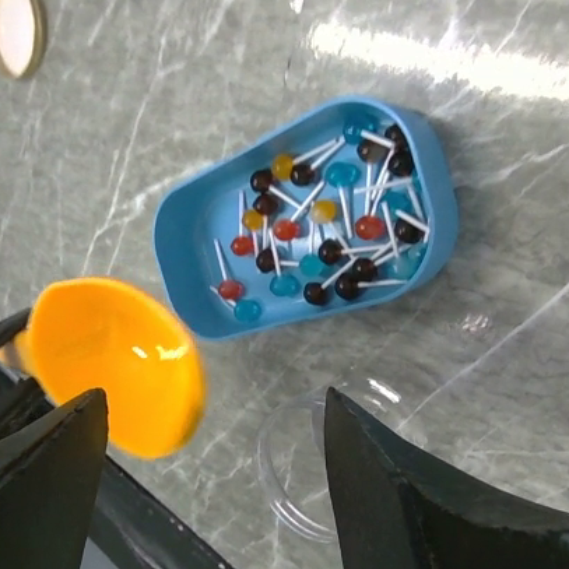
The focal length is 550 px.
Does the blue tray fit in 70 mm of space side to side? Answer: No
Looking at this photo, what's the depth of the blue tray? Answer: ~381 mm
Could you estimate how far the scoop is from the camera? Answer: ~219 mm
